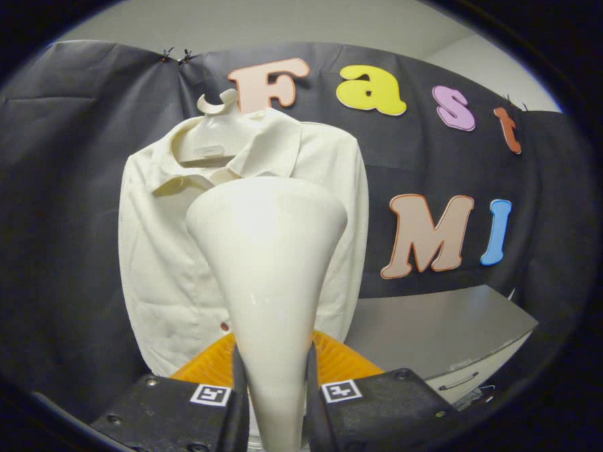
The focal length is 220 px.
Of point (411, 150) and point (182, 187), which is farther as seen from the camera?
point (411, 150)

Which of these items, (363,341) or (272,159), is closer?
(272,159)

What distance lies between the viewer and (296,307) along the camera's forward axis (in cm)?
10.0

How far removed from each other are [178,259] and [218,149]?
0.604 ft

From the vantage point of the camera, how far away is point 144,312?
0.267 metres

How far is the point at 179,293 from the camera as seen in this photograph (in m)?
0.268

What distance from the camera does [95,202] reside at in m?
0.361

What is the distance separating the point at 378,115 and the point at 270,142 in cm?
52.1

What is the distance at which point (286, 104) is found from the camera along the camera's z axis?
584mm

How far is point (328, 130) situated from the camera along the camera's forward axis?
27.9 centimetres

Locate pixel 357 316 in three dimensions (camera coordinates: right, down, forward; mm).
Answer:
(134, 235, 448)

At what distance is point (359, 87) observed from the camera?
565 millimetres

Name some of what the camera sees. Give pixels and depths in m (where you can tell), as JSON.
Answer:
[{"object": "grey cabinet", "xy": [443, 330], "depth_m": 0.343}, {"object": "cream garment steamer", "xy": [270, 255], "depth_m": 0.103}, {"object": "cream collared shirt", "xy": [157, 255], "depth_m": 0.264}, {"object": "pale hanger", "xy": [210, 130]}]

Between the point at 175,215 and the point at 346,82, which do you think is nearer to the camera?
the point at 175,215

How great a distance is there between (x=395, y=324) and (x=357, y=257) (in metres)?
0.260

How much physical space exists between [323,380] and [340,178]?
253 millimetres

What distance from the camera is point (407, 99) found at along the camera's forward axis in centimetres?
55.9

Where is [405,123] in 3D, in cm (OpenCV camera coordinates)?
(35.2, -38.5, 57.7)
